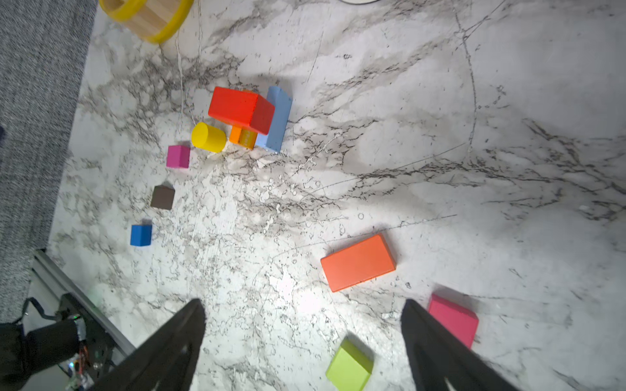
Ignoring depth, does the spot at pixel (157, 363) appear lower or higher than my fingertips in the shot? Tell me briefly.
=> The spot at pixel (157, 363) is lower in the shot.
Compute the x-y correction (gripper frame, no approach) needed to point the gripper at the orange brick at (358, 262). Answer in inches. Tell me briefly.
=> Go 1.9 inches right and 2.0 inches down.
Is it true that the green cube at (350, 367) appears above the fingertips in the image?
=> No.
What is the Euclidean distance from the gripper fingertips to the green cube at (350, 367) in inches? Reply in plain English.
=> Straight-line range from the fingertips to the green cube at (350, 367): 5.3 inches.
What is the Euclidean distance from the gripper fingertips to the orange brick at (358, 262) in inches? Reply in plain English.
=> Straight-line range from the fingertips to the orange brick at (358, 262): 4.2 inches.
